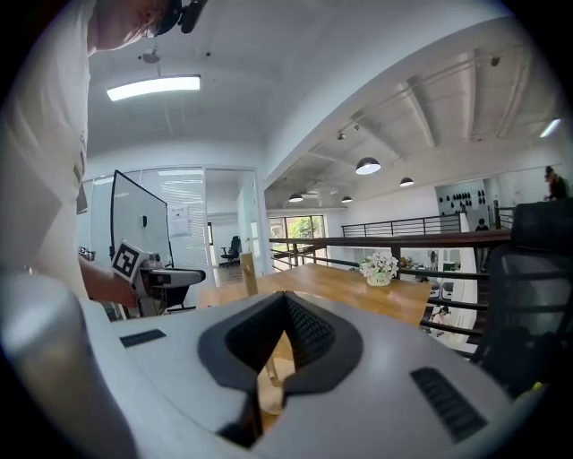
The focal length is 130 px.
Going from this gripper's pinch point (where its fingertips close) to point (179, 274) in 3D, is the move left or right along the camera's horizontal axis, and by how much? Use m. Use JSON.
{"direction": "left", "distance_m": 0.197}

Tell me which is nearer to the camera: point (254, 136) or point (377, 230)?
point (254, 136)

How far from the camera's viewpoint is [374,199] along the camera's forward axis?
6030 millimetres

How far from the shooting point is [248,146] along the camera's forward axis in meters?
2.52

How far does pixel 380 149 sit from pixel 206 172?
5368mm

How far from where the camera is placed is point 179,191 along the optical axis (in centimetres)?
189.0

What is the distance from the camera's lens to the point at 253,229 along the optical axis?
276.4 centimetres

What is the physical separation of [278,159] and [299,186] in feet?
13.99

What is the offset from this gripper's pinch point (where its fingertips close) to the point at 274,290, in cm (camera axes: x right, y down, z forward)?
(-7.3, 33.9, 67.9)

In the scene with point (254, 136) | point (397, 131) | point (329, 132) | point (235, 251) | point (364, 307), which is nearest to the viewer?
point (364, 307)

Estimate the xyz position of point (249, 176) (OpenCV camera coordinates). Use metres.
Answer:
(-0.803, -1.060, 2.696)

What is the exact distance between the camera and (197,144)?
2.07 m

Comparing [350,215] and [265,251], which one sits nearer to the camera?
[265,251]

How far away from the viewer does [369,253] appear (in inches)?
282.36

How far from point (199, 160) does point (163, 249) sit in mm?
1647

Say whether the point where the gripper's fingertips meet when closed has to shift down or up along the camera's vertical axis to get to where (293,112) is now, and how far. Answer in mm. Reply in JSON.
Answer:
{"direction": "up", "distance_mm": 1704}

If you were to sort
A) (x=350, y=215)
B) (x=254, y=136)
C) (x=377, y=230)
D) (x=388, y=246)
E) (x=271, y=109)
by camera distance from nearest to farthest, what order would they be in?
1. (x=388, y=246)
2. (x=271, y=109)
3. (x=254, y=136)
4. (x=377, y=230)
5. (x=350, y=215)

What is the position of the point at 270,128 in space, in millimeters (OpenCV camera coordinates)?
(-331, -1949, 2342)

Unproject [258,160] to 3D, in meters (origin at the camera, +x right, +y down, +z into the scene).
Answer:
(-0.604, -1.377, 2.606)

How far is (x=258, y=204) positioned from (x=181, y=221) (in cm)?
138.9

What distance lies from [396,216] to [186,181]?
24.688ft

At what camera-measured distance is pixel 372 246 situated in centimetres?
93.3

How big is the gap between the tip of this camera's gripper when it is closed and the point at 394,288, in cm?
76.4

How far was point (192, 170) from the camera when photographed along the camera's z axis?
201.8cm

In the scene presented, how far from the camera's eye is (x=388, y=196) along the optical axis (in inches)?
213.87

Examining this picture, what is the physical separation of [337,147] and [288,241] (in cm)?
375.3

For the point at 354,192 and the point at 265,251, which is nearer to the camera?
the point at 265,251
